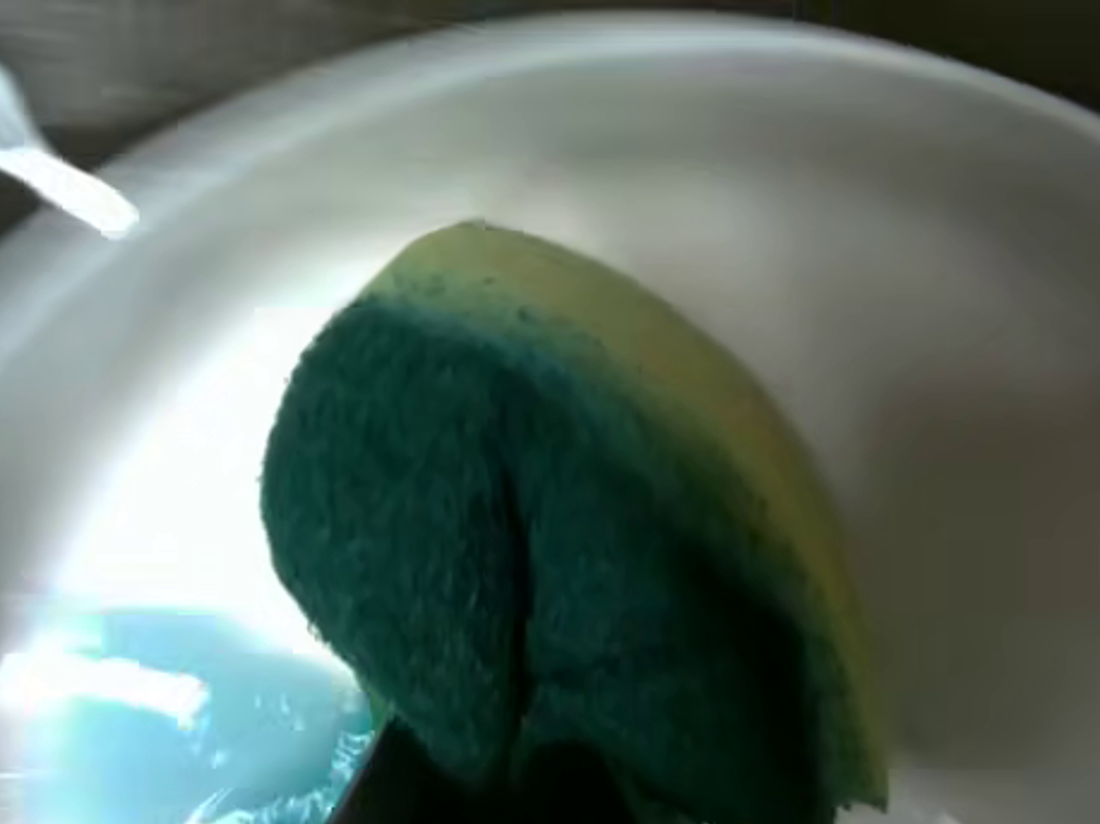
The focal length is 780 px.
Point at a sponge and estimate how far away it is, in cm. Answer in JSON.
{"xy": [546, 508], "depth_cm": 8.1}
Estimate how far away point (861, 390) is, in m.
0.09
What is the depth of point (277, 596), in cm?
9.6
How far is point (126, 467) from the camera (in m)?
0.09
